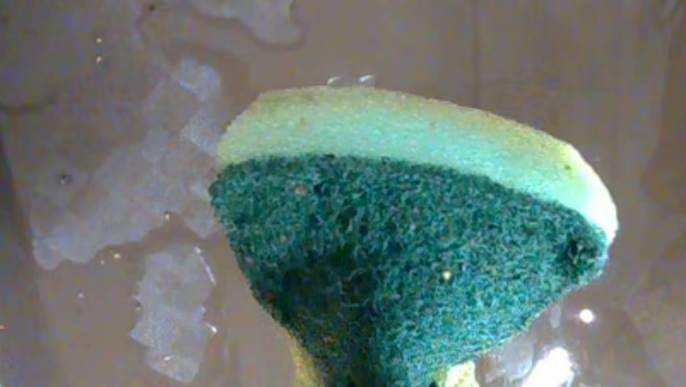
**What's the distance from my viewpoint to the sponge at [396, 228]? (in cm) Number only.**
7.6

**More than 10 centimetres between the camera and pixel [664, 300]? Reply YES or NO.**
YES

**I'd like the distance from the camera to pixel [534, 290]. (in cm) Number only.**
8.1

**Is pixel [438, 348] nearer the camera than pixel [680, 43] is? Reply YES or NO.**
YES

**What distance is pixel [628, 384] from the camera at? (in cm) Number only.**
24.6

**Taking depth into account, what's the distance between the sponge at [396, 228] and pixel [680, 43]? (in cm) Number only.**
20.6

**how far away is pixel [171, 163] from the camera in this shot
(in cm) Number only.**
18.1

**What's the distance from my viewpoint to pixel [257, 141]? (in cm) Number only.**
8.0

